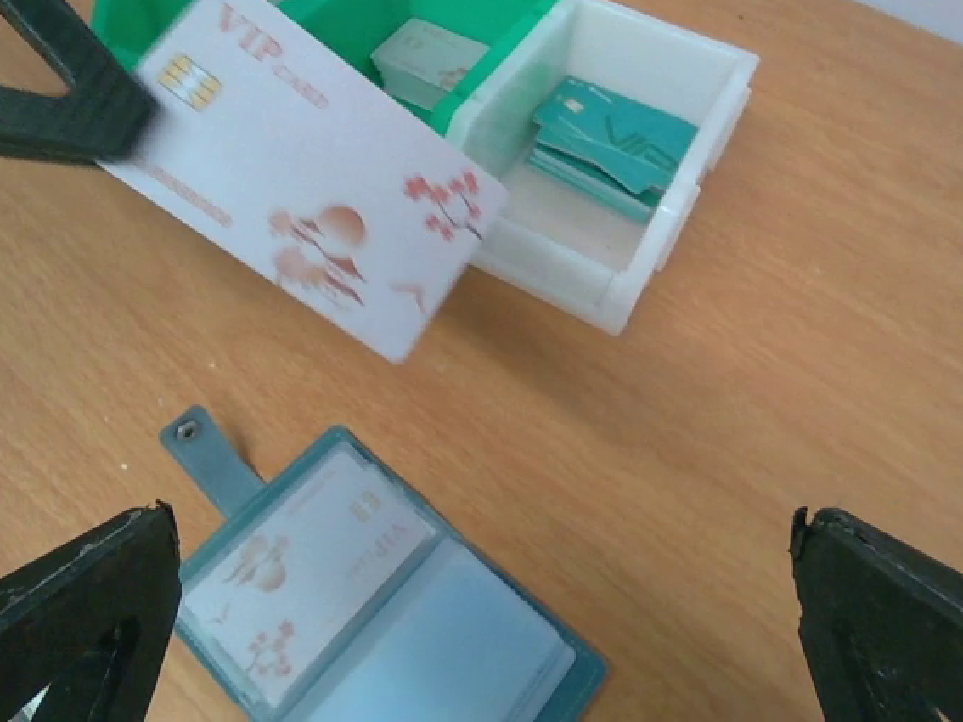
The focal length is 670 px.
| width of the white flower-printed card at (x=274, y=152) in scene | 5.2 cm |
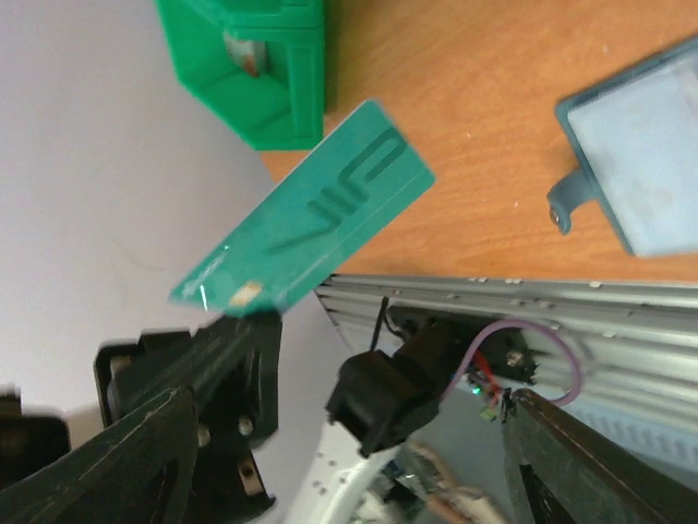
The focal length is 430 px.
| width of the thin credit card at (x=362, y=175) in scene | 3.6 cm |
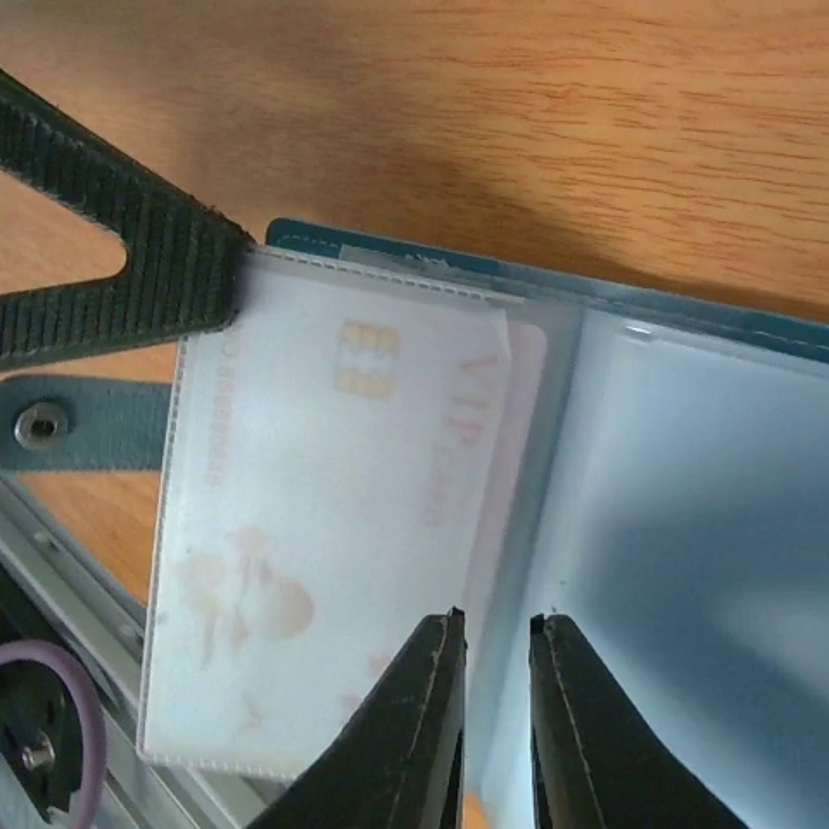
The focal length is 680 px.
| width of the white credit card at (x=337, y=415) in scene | 5.0 cm |
